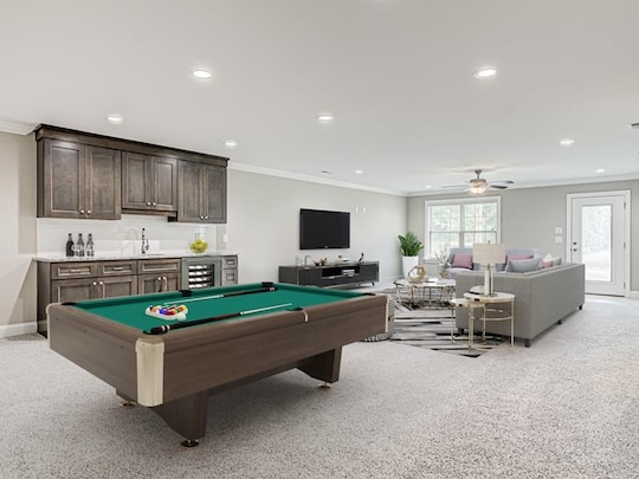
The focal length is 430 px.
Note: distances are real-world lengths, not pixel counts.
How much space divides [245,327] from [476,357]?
2792mm

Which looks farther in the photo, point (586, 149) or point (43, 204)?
point (586, 149)

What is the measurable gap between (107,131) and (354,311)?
400 centimetres

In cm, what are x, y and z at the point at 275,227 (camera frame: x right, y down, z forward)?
(-82, -22, 786)

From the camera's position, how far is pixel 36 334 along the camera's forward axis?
16.2 ft

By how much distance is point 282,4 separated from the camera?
233 cm

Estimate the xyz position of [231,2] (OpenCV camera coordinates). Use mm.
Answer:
(-480, -1288, 2323)

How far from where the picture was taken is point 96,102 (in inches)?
158

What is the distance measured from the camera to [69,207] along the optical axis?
5004 mm

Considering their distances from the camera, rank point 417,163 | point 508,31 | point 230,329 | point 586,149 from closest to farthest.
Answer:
point 230,329 < point 508,31 < point 586,149 < point 417,163

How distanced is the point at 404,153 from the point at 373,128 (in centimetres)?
147

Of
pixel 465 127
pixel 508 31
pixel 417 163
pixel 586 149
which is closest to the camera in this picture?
pixel 508 31

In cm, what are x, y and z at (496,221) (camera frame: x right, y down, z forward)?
(418, -42, 1007)

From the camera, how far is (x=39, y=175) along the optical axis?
494cm

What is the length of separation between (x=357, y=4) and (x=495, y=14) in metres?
0.80

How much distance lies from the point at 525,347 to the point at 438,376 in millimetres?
1532

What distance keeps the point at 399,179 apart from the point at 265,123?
15.4 feet

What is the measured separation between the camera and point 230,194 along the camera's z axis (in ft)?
23.1

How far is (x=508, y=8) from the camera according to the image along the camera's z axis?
2356 mm

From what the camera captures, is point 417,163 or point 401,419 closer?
point 401,419

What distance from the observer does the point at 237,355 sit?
2.07 meters

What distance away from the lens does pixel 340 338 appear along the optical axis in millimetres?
2711
